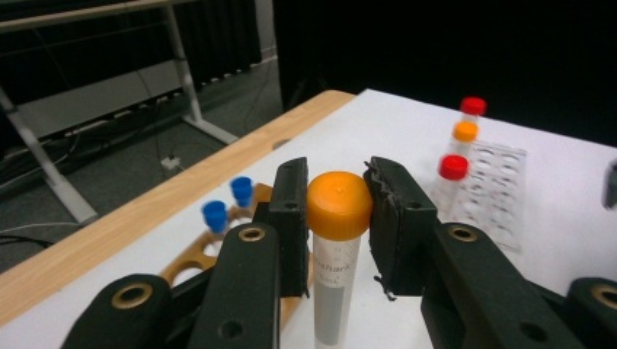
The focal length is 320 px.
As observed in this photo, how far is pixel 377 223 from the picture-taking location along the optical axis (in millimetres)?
87

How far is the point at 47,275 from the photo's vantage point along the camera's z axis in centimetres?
34.3

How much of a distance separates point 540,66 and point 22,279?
110.5 centimetres

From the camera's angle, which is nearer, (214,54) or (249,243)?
(249,243)

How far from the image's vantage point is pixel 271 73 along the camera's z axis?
251.3 centimetres

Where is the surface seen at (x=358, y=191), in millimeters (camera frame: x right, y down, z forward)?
(15, 5, 90)

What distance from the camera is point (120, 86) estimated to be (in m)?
1.499

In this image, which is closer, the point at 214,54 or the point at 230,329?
the point at 230,329

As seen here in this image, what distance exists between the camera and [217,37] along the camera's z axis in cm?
222.2

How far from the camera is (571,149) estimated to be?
463 millimetres

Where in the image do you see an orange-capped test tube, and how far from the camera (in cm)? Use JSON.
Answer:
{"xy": [336, 250], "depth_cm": 9.2}

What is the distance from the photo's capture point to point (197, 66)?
218.8 cm

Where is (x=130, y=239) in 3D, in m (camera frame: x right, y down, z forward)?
(-0.215, 0.079, 0.380)

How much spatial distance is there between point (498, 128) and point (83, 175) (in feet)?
5.632

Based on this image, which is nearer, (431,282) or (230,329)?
(230,329)

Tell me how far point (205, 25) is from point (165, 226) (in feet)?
6.942

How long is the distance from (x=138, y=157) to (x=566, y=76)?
5.677 feet

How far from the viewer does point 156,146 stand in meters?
1.698
